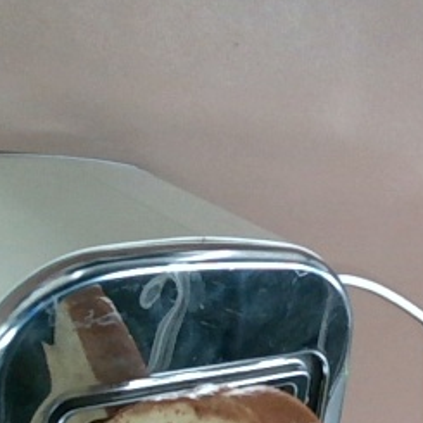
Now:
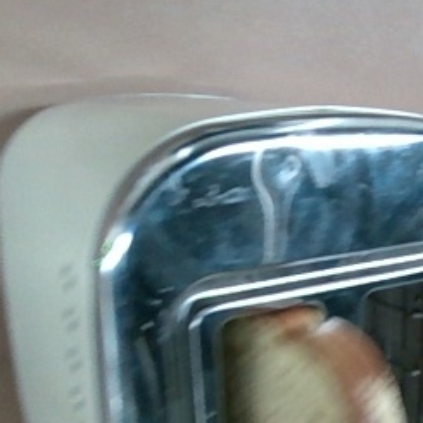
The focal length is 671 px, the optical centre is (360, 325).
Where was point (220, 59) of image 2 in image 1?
[126, 123]
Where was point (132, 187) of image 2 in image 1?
[16, 305]
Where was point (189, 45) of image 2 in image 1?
[96, 107]
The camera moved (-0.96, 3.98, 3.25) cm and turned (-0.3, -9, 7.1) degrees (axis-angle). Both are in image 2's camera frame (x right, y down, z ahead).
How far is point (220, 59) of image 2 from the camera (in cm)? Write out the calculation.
Same point in image 1: (126, 123)
Lens distortion: small
Corrected for the turn = (126, 123) rotated by (0.3, 9, -7.1) degrees = (216, 151)
Parallax in y = 151 - 59 = 92 px
Pixels from centre = 151 - 325 = -174 px
Depth = (focal length * move down - pixels from centre * move ahead) / parallax = (671 * 3.98 - (-174) * 3.25) / 92 = (2670.58 - (-565.5)) / 92 = 3236.08 / 92 = 35.2 cm
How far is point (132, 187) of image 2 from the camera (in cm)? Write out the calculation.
Same point in image 1: (16, 305)
Lens distortion: small
Corrected for the turn = (16, 305) rotated by (0.3, 9, -7.1) degrees = (140, 337)
Parallax in y = 337 - 187 = 150 px
Pixels from centre = 337 - 325 = 12 px
Depth = (focal length * move down - pixels from centre * move ahead) / parallax = (671 * 3.98 - 12 * 3.25) / 150 = (2670.58 - 39) / 150 = 2631.58 / 150 = 17.5 cm
